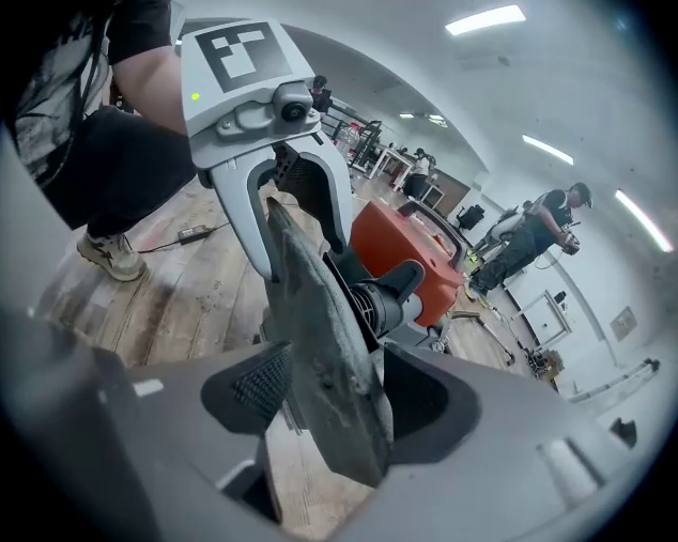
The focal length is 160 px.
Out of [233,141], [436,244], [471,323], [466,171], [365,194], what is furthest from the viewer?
[466,171]

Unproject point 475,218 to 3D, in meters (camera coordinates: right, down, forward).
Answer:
(4.255, -1.605, 3.998)

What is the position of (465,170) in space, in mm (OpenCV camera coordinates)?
(4222, -3315, 3981)

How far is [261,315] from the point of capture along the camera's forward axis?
18.86 inches

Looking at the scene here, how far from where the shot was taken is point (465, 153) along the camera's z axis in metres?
3.738

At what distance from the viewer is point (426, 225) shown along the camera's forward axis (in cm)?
255.5

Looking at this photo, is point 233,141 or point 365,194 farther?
point 365,194

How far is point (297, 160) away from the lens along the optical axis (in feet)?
0.390

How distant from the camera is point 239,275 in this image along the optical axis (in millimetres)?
529

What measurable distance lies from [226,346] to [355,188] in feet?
7.151

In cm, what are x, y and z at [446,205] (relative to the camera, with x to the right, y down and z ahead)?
(378.6, -227.6, 481.3)

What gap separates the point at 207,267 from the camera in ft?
1.577

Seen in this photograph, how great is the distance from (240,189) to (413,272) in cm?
16.3

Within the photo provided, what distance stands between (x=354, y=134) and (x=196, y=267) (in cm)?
194.8

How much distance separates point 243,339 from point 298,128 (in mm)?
497

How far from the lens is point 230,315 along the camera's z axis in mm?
428

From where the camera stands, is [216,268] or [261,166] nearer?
[261,166]

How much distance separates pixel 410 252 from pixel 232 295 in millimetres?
530

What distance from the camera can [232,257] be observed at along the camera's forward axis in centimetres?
56.2

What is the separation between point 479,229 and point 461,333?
499.2cm

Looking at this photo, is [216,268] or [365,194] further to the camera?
[365,194]

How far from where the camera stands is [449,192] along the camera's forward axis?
15.271ft

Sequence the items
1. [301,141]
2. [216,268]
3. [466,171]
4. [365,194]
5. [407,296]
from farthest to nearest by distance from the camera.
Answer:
[466,171] → [365,194] → [216,268] → [407,296] → [301,141]
